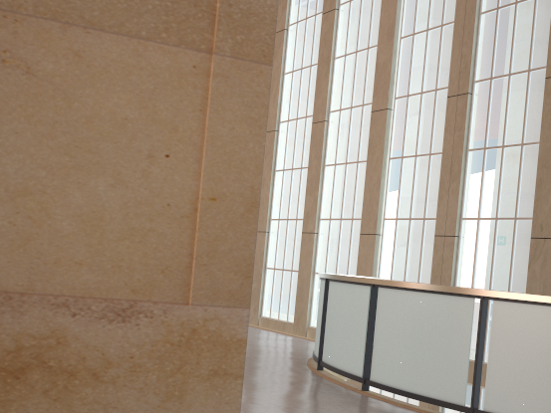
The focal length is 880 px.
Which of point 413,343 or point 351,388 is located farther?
point 351,388

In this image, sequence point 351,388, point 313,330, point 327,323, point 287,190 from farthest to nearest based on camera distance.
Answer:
point 287,190, point 313,330, point 327,323, point 351,388

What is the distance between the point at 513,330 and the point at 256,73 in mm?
5532

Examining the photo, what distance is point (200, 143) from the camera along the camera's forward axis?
727 centimetres

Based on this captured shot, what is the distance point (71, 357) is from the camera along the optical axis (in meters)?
6.69

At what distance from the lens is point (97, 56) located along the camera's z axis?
687 centimetres

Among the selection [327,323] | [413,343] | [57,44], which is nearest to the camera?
[57,44]

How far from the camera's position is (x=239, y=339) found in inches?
290

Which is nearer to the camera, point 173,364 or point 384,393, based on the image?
point 173,364

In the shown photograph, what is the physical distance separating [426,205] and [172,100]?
16405mm

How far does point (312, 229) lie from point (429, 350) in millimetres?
15396

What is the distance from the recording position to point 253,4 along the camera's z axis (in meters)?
7.48

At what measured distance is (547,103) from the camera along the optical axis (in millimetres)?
19345

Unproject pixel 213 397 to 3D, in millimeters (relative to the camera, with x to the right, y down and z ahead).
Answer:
(-514, 1591, 7248)

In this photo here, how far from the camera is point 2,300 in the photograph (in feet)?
21.2

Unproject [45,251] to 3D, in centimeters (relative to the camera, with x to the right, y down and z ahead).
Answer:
(-174, 34, 665)

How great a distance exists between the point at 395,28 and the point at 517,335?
15244 millimetres

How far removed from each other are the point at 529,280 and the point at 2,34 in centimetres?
1496

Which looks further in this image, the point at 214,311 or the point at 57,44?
the point at 214,311

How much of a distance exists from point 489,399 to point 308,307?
16.1 m

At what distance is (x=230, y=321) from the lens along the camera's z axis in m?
7.33

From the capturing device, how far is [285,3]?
30.9 meters

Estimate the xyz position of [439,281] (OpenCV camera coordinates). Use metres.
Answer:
(4.06, 1.85, 21.78)
